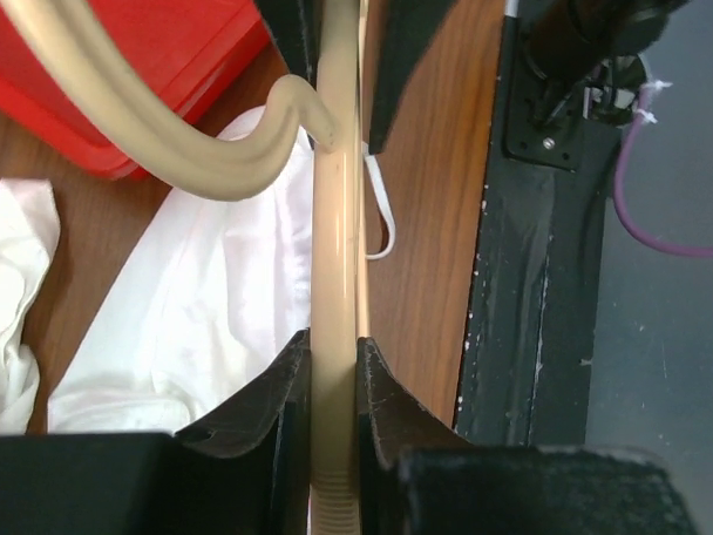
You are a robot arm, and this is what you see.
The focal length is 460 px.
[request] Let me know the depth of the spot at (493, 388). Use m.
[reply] Around 0.354 metres.
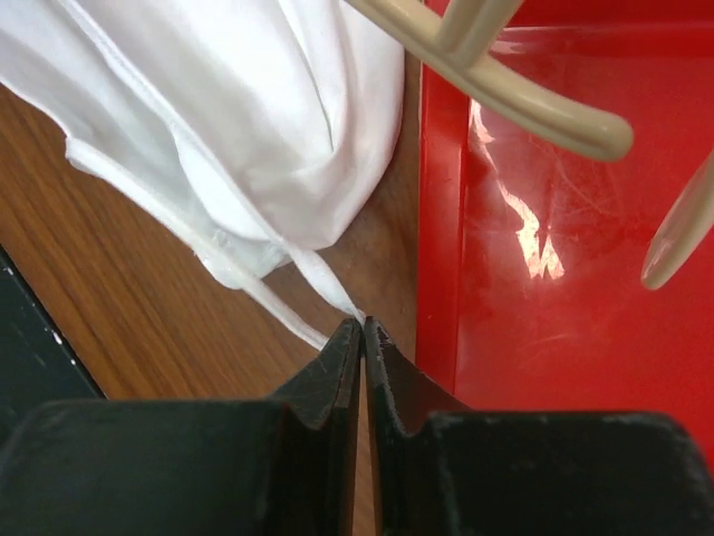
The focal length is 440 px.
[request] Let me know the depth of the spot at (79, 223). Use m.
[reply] Around 0.226 metres.
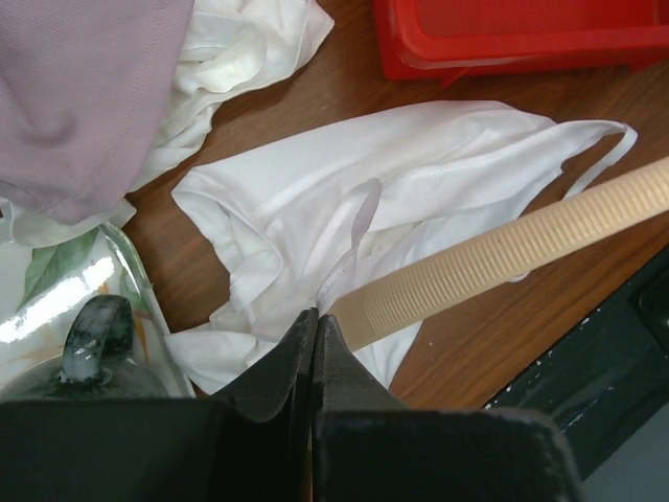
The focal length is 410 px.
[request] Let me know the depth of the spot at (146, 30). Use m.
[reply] Around 0.209 metres.
